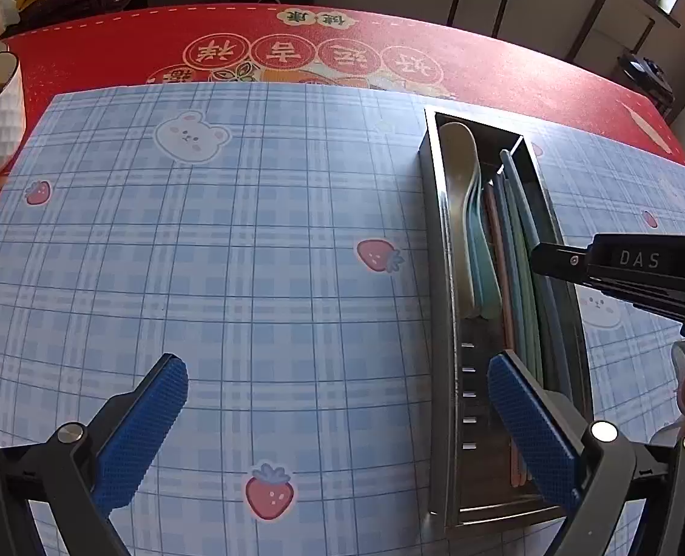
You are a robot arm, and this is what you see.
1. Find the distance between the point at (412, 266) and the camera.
24 cm
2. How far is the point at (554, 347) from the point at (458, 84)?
30 cm
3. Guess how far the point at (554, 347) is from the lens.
21 cm
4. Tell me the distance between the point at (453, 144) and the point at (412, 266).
10 cm
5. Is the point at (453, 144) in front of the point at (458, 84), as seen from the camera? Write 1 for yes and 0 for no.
1
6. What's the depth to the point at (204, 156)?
26 cm
